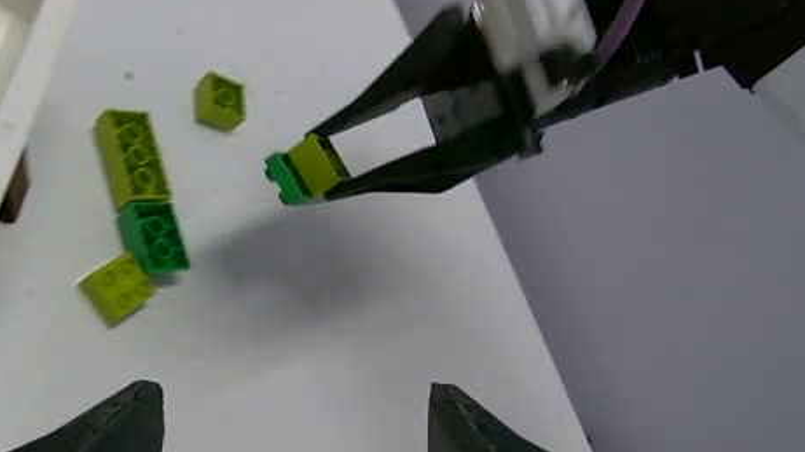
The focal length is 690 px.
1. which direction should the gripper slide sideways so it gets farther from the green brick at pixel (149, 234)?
right
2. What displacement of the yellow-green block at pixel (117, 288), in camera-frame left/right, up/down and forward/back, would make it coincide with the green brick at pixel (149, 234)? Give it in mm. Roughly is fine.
right by 13 millimetres, up by 36 millimetres, forward by 26 millimetres
